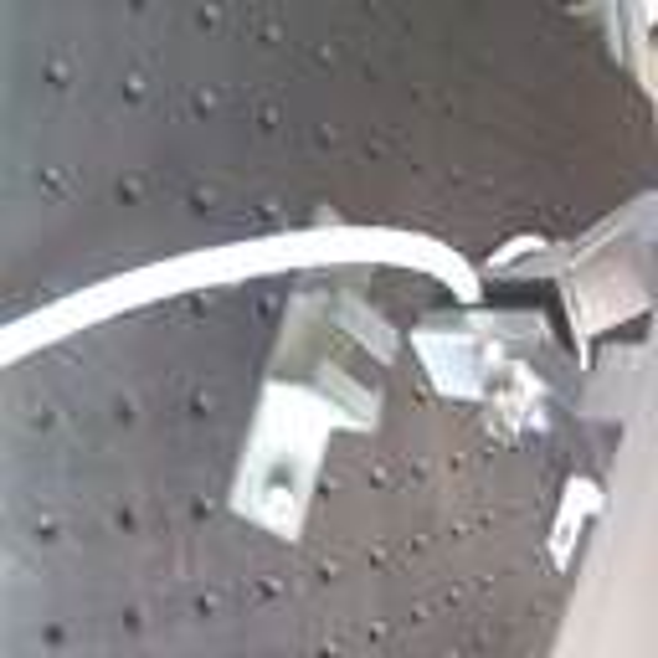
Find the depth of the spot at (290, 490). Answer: approximately 190 millimeters
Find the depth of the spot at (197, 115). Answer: approximately 174 millimeters
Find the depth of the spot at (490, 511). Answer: approximately 266 millimeters
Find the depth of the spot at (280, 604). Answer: approximately 190 millimeters
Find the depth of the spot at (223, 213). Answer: approximately 180 millimeters
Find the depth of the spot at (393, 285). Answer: approximately 227 millimeters
